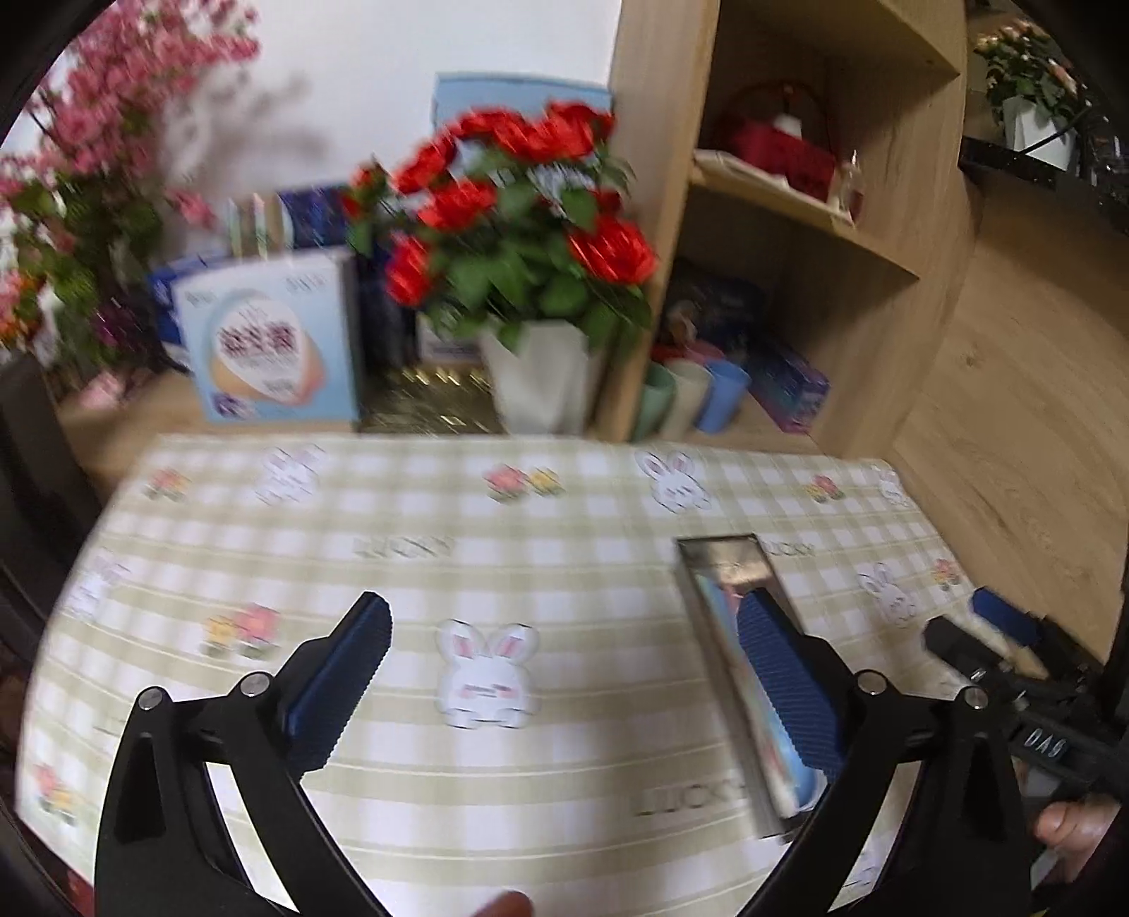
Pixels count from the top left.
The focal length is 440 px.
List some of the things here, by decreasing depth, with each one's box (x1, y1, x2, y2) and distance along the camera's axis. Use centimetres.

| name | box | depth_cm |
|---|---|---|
| wooden shelf | [685, 394, 822, 455] | 69.5 |
| purple box | [746, 339, 830, 434] | 67.7 |
| blue cup | [696, 360, 751, 434] | 59.7 |
| beige cup | [658, 359, 712, 440] | 57.0 |
| green cup | [632, 362, 677, 442] | 54.4 |
| white flower pot | [480, 322, 606, 435] | 49.9 |
| red basket | [714, 82, 838, 201] | 47.6 |
| white and blue box | [174, 249, 363, 425] | 46.8 |
| rectangular metal tray | [676, 535, 803, 837] | 39.5 |
| red rose plant | [343, 102, 656, 350] | 34.5 |
| wooden shelf | [690, 150, 919, 277] | 33.2 |

